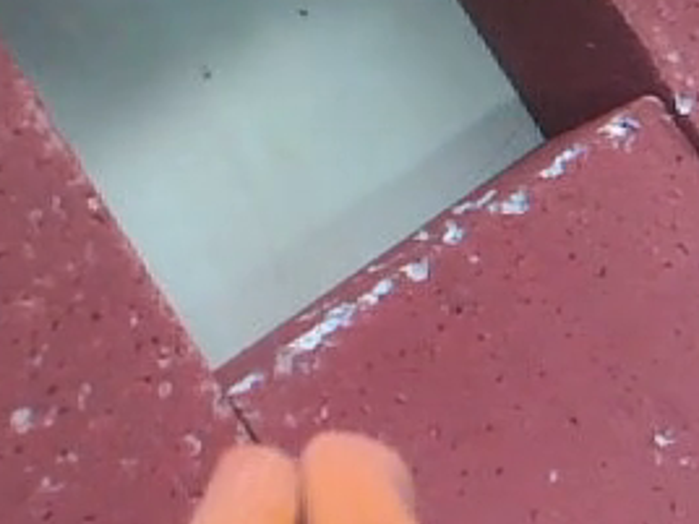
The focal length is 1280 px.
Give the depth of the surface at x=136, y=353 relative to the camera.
The depth is 221 mm.
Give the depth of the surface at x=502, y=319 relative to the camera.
The depth is 255 mm.
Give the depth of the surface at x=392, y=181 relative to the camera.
The depth is 306 mm.
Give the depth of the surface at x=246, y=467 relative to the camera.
The depth is 108 mm.
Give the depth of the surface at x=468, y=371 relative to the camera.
The depth is 250 mm.
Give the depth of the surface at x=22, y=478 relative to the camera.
The depth is 212 mm.
